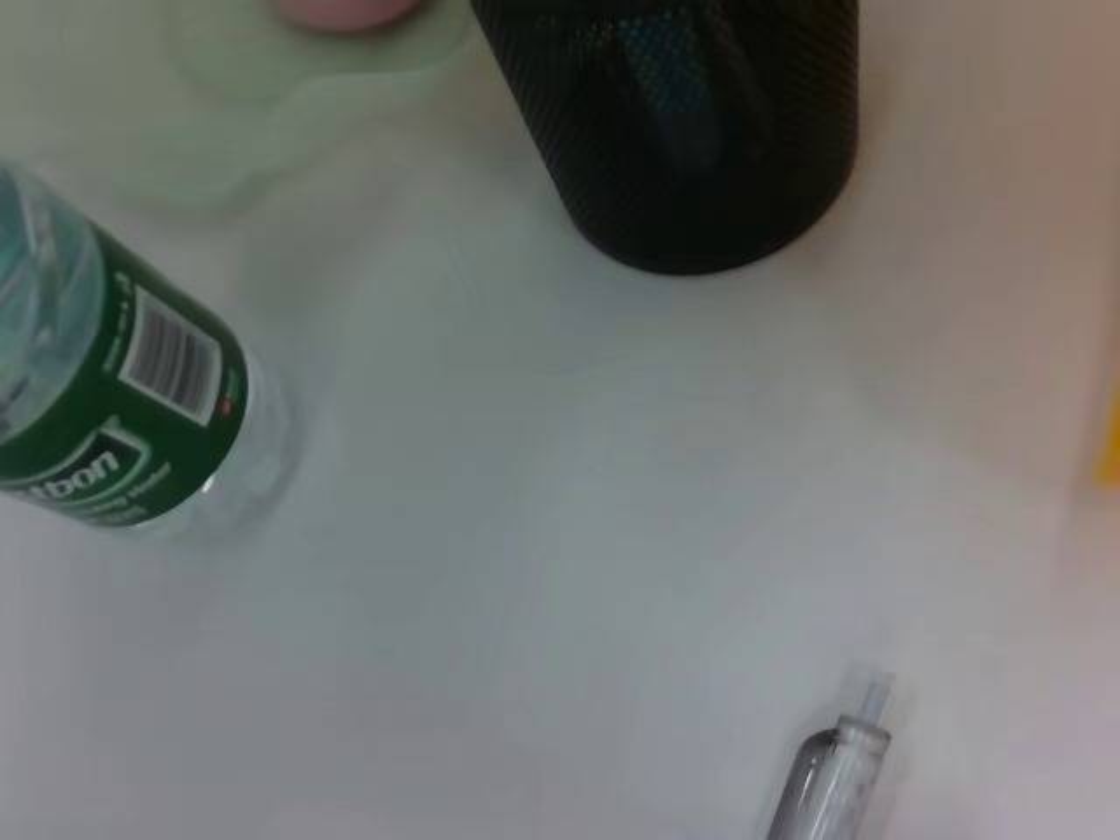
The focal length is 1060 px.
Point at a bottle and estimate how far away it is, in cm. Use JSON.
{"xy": [146, 424], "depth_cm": 23.1}
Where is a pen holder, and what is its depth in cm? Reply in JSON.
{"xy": [693, 123], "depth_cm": 22.0}
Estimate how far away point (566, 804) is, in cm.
23.6
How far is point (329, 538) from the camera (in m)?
0.273
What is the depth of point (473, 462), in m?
0.270
